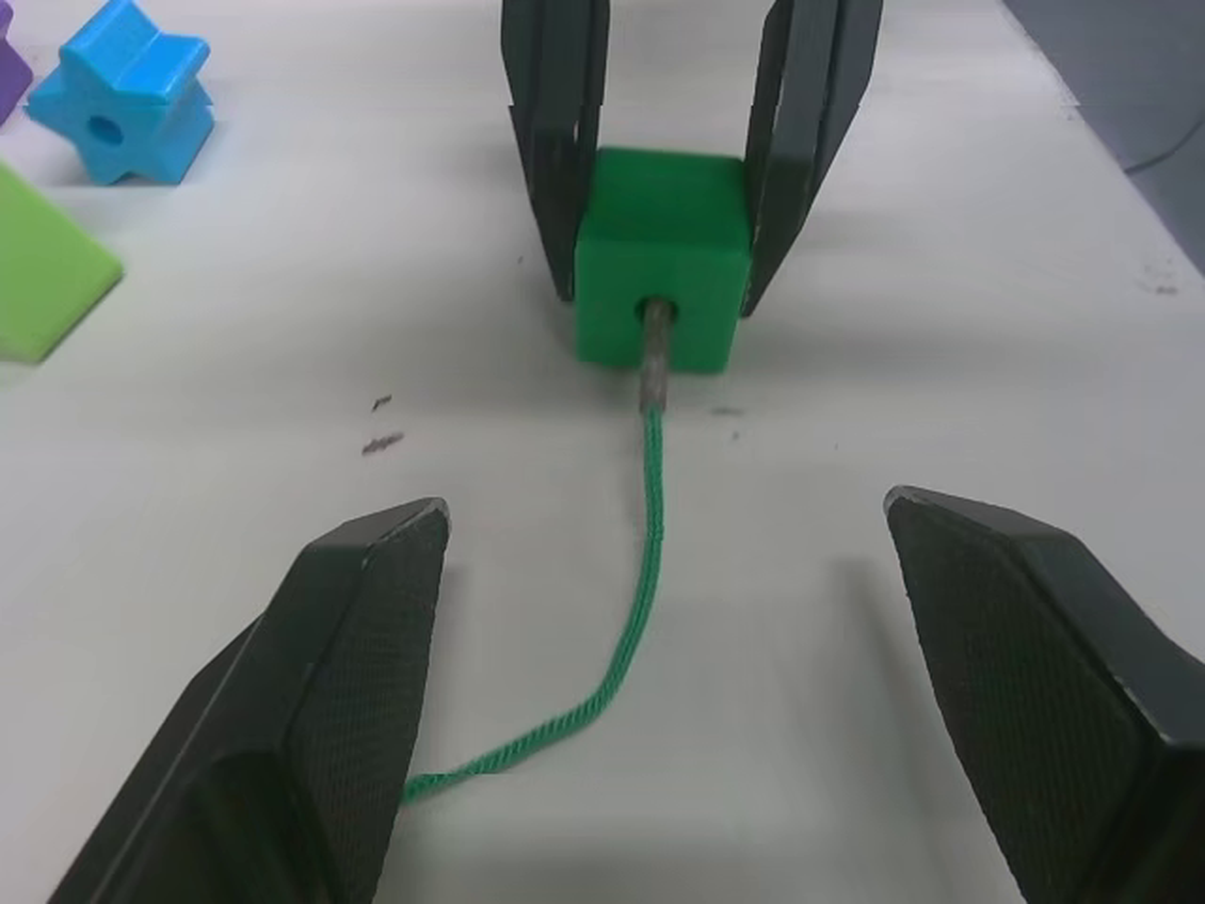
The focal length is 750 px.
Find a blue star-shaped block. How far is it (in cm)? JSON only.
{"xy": [123, 95], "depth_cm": 16.7}
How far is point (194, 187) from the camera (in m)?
0.182
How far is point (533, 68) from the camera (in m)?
0.116
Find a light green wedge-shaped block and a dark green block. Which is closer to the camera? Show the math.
Light green wedge-shaped block: at (57, 272), depth ≈ 15.1 cm
Dark green block: at (667, 221), depth ≈ 12.0 cm
Comparison: 12.0 < 15.1
Closer: dark green block
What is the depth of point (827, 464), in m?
0.125
